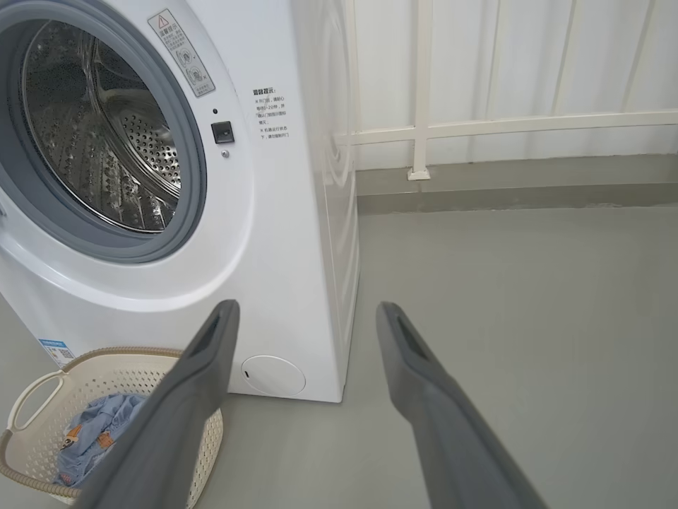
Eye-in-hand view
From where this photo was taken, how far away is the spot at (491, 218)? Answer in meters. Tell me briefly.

Depth: 1.078 meters.

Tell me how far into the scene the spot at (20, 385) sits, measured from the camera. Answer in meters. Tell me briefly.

About 0.660 meters from the camera.

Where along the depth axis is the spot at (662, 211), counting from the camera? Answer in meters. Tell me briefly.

The camera is 1.018 meters from the spot at (662, 211).

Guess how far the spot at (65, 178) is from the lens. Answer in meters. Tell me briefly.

It's about 0.497 meters away.

